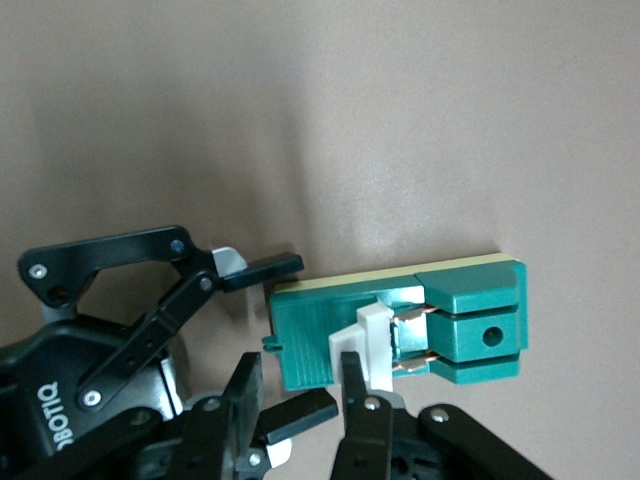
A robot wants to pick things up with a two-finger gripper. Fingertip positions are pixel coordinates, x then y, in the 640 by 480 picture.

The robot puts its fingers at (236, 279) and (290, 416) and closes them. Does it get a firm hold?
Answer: No

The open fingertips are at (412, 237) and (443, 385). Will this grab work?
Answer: Yes

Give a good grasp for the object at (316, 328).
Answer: [[387, 252], [399, 382]]

